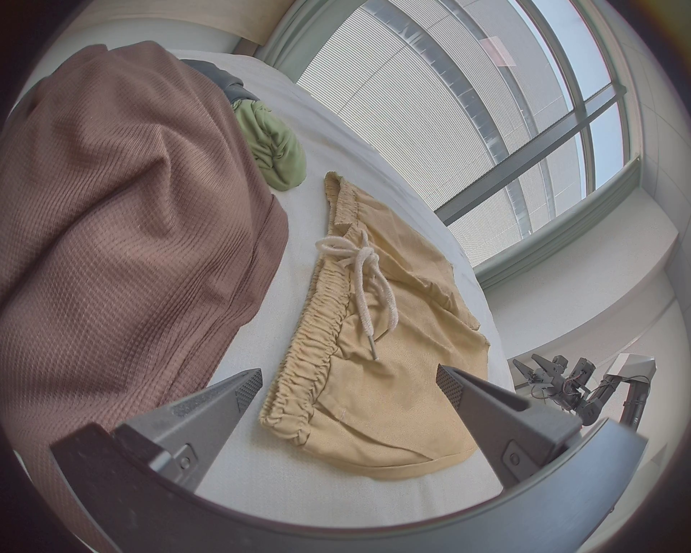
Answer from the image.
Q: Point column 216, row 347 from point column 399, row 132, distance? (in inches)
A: 52.3
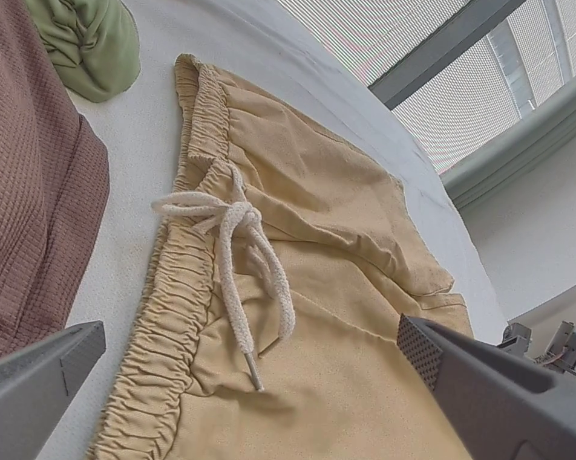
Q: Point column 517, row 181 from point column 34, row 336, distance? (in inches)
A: 94.4
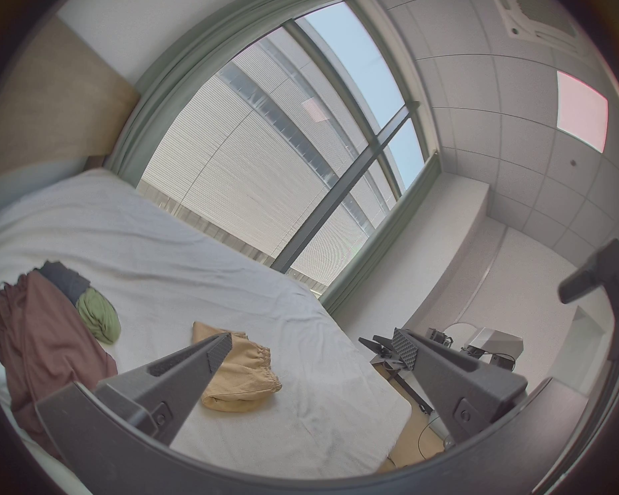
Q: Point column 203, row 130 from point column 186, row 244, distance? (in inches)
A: 30.4
